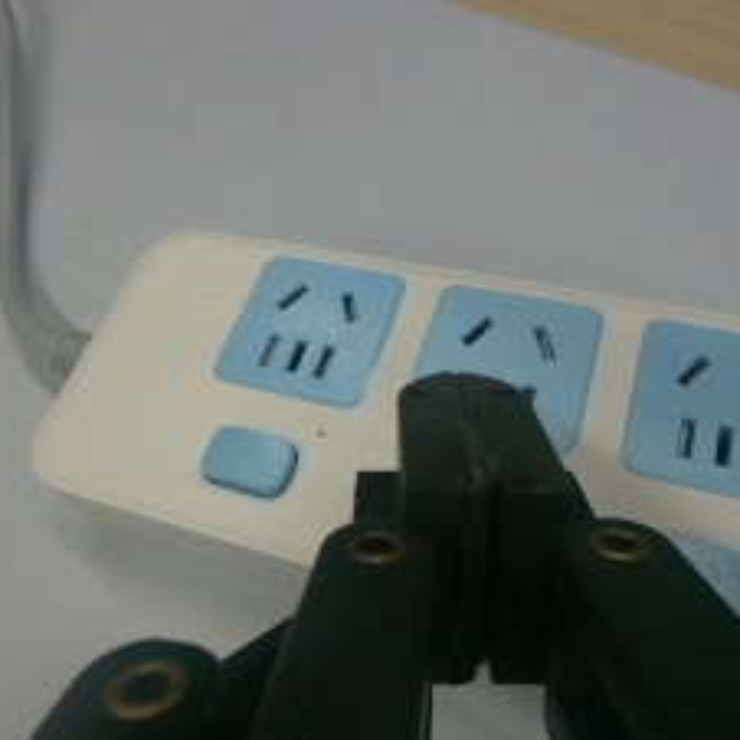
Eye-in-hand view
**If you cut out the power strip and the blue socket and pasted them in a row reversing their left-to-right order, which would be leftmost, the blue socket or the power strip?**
The blue socket.

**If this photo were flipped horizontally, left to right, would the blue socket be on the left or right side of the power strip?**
Left.

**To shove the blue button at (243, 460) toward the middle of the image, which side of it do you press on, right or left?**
Left.

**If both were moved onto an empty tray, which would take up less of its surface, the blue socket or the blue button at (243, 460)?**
The blue button.

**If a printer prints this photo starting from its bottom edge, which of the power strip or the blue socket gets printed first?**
The power strip.

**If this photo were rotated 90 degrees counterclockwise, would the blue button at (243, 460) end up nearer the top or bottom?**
Bottom.

